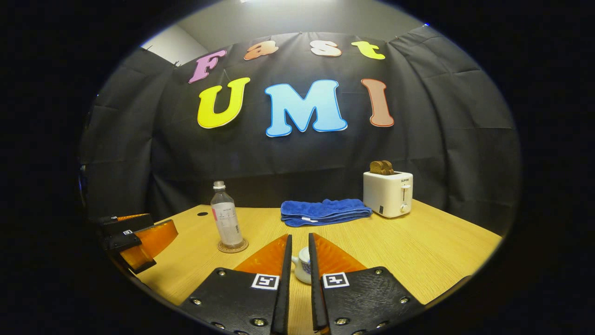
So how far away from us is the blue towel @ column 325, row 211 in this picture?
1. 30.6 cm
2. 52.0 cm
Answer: 2
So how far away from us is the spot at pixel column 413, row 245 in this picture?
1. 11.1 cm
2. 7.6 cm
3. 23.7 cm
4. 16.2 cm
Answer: 3
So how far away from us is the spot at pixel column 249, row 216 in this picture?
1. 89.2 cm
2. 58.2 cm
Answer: 2
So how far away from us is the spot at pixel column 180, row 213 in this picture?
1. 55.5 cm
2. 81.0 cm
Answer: 1
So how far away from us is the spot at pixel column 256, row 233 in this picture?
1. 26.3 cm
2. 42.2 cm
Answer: 2
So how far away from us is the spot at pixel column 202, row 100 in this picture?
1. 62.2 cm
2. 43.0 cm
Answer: 1
